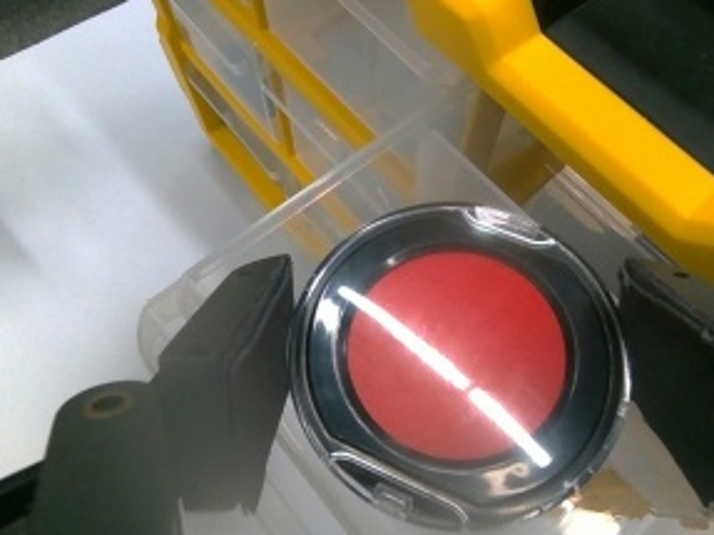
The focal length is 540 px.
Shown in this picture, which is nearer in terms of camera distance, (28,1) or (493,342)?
(493,342)

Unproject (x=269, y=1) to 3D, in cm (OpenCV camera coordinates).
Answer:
(-3.4, -10.7, 21.8)

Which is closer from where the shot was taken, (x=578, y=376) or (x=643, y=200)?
(x=578, y=376)

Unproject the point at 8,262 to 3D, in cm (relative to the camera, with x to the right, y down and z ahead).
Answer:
(-26.3, -0.4, 43.5)

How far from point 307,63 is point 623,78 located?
0.14m

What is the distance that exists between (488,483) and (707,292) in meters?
0.04

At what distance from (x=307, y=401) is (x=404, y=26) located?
100 millimetres

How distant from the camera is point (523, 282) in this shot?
0.09 metres

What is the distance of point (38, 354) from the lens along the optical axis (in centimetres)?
40.7

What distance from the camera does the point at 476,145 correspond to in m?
0.16

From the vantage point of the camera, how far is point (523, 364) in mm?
82

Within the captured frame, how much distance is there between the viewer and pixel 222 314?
0.270 feet

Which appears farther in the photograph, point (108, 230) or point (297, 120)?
point (108, 230)

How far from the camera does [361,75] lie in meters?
0.19

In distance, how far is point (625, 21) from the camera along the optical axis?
11.7 centimetres

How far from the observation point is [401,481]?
81mm

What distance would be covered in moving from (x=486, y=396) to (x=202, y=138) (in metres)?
0.44
